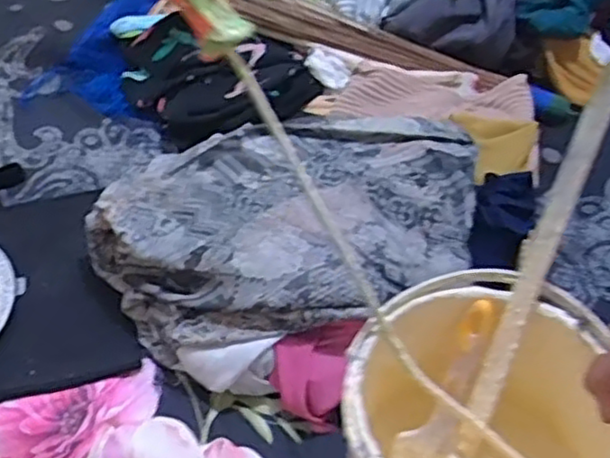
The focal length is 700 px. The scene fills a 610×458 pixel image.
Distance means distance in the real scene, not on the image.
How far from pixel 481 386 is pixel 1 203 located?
0.624 metres

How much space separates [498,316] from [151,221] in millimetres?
366

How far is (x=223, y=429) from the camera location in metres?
0.654

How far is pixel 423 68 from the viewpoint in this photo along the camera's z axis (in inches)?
36.65

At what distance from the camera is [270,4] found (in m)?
0.933

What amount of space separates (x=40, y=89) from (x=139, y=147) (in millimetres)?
209

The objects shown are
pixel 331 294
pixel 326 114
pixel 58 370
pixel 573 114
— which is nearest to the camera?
pixel 331 294

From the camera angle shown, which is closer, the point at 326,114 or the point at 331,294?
the point at 331,294

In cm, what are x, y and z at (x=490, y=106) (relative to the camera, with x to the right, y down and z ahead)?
(22.2, -14.6, 84.0)

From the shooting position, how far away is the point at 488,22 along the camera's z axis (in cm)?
96.8

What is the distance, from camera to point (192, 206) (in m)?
0.706

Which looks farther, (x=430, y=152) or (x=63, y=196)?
(x=63, y=196)

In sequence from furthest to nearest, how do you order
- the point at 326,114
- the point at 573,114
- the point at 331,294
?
the point at 573,114 → the point at 326,114 → the point at 331,294

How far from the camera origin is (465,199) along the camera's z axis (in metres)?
0.697

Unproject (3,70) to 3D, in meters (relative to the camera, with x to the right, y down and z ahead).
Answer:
(-0.453, -0.237, 1.044)

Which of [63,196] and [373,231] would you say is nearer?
[373,231]

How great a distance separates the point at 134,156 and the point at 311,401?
0.441 meters

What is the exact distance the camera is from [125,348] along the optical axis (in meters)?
0.704

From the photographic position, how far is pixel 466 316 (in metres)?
0.496

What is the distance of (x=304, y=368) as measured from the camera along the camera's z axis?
25.24 inches

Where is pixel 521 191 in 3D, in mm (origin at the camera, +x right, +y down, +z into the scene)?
(213, -37, 692)

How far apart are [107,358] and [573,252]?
0.531 m

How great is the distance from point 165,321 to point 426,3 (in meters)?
0.555
